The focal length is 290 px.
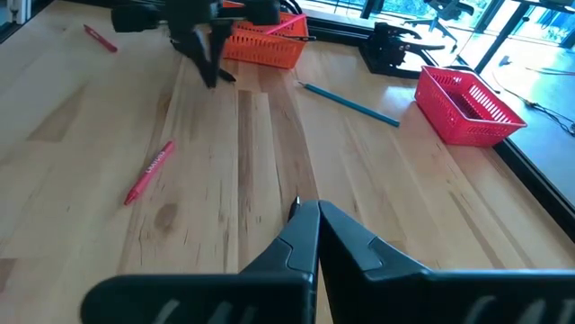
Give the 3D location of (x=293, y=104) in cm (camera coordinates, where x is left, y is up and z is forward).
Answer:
(-0.1, 8.4, 42.7)

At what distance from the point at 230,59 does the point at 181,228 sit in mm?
314

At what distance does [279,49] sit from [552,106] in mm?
3397

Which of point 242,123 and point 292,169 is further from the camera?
point 242,123

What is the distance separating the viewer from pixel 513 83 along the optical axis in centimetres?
295.7

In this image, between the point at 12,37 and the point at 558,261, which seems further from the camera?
the point at 12,37

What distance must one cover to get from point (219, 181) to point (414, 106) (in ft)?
1.195

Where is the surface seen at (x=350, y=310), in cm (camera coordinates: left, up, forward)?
(-1.3, -3.4, 6.6)

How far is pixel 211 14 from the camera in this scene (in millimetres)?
324

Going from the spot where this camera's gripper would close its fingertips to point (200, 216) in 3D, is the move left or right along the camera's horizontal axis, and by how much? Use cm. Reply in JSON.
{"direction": "left", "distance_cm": 9.6}

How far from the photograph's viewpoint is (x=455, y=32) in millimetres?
3319

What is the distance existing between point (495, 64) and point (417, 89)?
11.395 ft

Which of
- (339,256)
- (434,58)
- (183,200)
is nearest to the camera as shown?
(339,256)

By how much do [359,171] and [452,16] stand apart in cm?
358.8

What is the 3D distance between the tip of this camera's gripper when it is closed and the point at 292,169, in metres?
0.228

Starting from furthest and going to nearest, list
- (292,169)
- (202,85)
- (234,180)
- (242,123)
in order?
(202,85), (242,123), (292,169), (234,180)

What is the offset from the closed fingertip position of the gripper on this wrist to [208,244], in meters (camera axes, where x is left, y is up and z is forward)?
(0.083, -0.053, 0.144)

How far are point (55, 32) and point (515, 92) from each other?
351.3cm

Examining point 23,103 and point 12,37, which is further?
point 12,37

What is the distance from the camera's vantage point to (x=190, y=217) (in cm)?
26.7

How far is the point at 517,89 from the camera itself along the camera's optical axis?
112.82 inches

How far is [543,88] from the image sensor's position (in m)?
3.001

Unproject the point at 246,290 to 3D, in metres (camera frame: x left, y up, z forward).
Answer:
(0.006, -0.015, 0.035)

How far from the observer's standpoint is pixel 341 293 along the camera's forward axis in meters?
0.073

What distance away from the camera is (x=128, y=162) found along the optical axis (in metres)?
0.295

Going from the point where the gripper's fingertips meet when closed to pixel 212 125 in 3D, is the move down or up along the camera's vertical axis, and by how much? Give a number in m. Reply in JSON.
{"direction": "up", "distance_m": 0.064}

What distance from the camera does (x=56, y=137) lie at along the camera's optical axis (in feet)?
0.972
